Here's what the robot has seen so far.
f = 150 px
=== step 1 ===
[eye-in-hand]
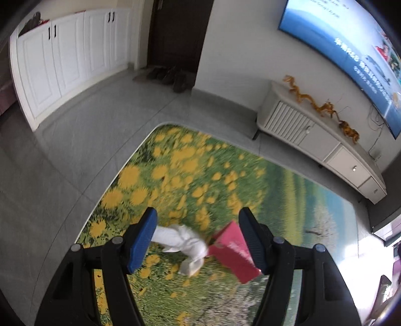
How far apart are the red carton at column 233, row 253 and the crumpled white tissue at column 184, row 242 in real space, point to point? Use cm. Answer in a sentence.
The distance is about 5.6 cm.
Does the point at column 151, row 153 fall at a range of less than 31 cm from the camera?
Yes.
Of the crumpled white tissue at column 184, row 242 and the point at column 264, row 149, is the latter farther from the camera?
Yes.
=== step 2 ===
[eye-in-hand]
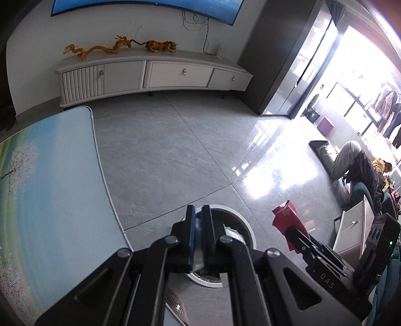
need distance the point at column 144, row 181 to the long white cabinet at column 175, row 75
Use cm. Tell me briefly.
approx 85.8 cm
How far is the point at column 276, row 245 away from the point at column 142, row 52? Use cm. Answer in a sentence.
It comes to 150.5 cm.
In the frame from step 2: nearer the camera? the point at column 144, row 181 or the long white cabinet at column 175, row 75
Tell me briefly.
Going with the point at column 144, row 181.
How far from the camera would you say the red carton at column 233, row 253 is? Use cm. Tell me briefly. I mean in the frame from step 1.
About 14.9 cm.
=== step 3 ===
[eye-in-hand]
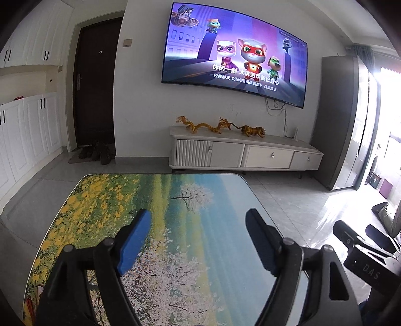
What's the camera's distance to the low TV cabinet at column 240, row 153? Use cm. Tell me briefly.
About 130.9 cm from the camera.
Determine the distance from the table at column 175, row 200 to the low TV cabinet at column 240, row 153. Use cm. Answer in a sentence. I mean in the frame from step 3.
The distance is about 102.9 cm.
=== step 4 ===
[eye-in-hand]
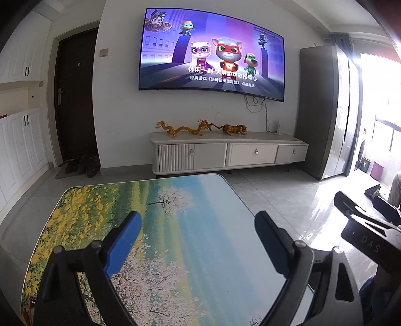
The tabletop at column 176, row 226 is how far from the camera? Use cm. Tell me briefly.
Estimated at 32.7 cm.
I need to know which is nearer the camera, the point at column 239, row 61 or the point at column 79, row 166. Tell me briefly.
The point at column 239, row 61, it seems.
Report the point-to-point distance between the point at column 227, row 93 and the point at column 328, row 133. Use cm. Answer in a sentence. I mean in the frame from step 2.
I get 262.8 cm.
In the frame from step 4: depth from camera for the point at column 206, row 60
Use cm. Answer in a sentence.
It's roughly 112.2 cm from the lens.
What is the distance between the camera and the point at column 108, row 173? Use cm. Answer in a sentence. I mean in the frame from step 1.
The point at column 108, row 173 sits about 72.2 cm away.
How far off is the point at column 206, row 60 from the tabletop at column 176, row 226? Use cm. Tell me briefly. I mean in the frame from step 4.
Best guess: 136.3 cm.
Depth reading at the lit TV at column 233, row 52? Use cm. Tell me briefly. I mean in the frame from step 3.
106.3 cm or so.
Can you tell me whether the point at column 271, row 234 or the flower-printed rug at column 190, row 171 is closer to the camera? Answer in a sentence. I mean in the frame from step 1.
The point at column 271, row 234 is closest.
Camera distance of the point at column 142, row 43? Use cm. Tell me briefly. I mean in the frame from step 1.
Maybe 138.6 cm.
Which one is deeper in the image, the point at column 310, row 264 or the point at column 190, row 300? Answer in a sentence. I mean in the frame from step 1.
The point at column 190, row 300 is further.
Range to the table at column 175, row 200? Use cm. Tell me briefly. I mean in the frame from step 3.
Estimated at 40.1 cm.
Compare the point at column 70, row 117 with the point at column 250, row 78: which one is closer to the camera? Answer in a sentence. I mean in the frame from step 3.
The point at column 250, row 78 is the nearer one.
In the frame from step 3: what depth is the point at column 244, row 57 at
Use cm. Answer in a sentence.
The depth is 109.1 cm.
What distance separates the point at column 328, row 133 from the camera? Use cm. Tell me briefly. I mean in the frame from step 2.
242.9 cm or so.
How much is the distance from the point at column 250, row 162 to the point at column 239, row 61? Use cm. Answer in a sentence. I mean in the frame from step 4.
I'd say 100.6 cm.
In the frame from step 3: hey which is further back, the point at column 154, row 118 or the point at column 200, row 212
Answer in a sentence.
It would be the point at column 154, row 118.
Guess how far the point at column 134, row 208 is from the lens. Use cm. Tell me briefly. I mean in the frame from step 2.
62.0 cm, roughly.
